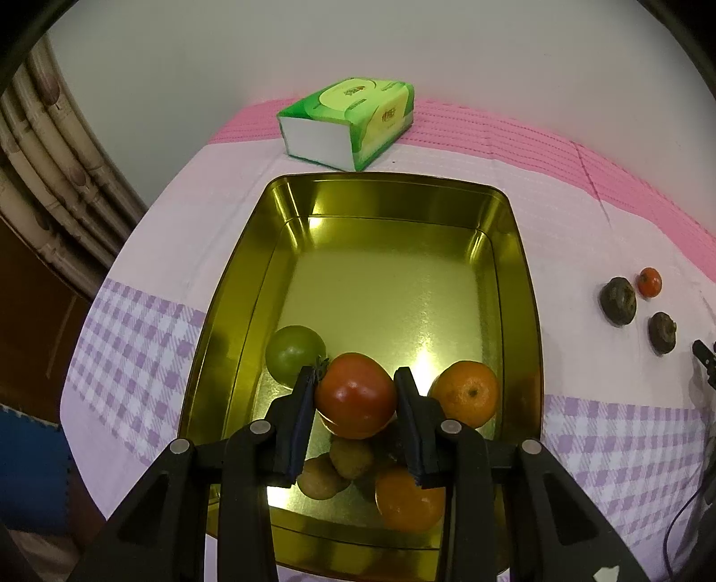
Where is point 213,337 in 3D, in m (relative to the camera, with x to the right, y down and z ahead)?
(-0.082, 0.019, 0.142)

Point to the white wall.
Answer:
(358, 40)

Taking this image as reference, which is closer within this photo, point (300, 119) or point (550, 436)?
point (550, 436)

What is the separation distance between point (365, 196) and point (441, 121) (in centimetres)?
22.2

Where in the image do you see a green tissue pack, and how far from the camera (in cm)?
(349,120), 20.2 cm

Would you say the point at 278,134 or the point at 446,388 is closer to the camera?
the point at 446,388

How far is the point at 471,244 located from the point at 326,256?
114 mm

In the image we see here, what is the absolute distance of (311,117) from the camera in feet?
0.707

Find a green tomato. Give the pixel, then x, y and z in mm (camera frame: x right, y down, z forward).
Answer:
(293,353), at (-33, 25, 140)

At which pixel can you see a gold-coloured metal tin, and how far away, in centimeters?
(519,286), 14.4 centimeters

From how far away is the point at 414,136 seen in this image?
0.284 metres

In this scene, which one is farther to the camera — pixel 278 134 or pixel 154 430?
pixel 278 134

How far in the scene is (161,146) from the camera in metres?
0.511

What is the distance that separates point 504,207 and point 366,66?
0.339 m

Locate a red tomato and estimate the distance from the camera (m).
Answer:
[355,394], 0.100 m

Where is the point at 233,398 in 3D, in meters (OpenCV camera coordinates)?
(-0.080, 0.061, 0.160)

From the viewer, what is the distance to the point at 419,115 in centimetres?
31.1

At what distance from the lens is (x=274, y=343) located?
0.143 meters

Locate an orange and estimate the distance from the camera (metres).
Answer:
[410,498], 0.105 metres

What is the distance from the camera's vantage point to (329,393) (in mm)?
103

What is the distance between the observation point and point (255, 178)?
0.879ft

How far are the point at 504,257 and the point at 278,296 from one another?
0.163 m

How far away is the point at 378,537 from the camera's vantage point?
118 mm
